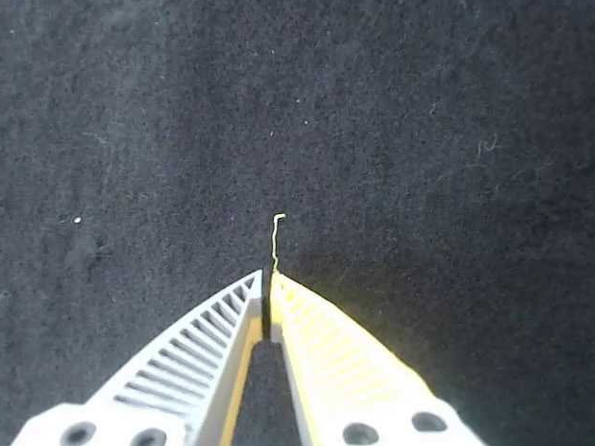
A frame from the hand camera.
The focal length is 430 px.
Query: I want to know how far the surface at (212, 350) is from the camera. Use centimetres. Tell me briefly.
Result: The surface at (212, 350) is at a depth of 9.6cm.
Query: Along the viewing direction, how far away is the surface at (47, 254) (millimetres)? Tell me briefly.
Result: The surface at (47, 254) lies at roughly 154mm from the camera.
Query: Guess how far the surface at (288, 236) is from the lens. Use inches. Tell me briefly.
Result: The estimated depth of the surface at (288, 236) from the camera is 5.4in.
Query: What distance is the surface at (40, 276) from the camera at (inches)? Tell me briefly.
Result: In this image, the depth of the surface at (40, 276) is roughly 6.1in.
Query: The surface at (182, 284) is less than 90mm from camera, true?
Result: no
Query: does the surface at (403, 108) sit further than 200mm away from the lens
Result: no
